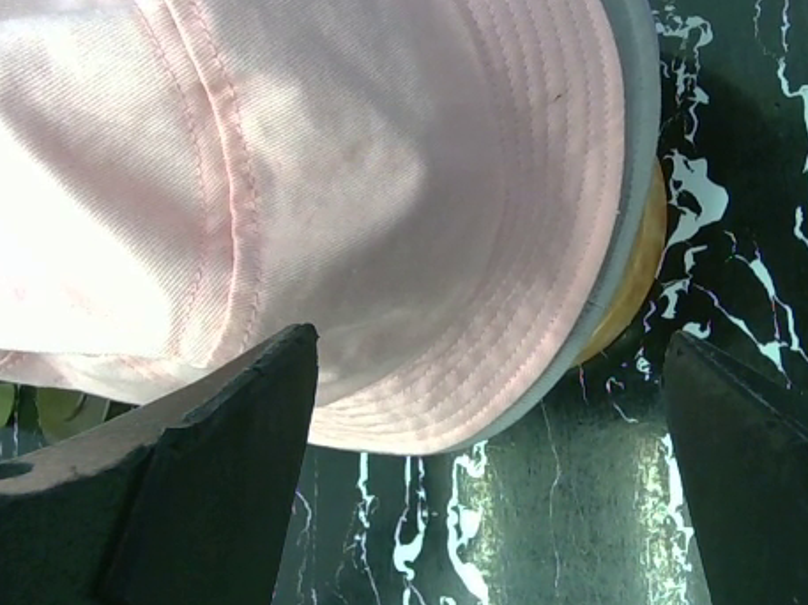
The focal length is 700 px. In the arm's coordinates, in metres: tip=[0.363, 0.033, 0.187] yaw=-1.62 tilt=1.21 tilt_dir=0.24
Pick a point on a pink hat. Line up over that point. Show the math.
Pink hat: pixel (269, 87)
Going straight down, the gripper lands at: (737, 383)
Error right in the picture ≈ -0.030 m
Error up in the picture ≈ 0.055 m
Picture right, in the arm's axes = (cos(yaw), sin(yaw)) = (cos(-1.62), sin(-1.62)) = (-0.049, -0.999)
Picture up, in the arm's axes = (-sin(yaw), cos(yaw)) = (0.999, -0.049)
Move = error right * picture right + error up * picture up = -0.030 * (-0.049, -0.999) + 0.055 * (0.999, -0.049) = (0.056, 0.027) m
New position = tip + move = (0.363, 0.033) + (0.056, 0.027) = (0.419, 0.060) m
Distance to move = sqrt(0.056^2 + 0.027^2) = 0.062 m
Lined up to begin with (within 0.02 m)? 0.062 >= 0.02, so no
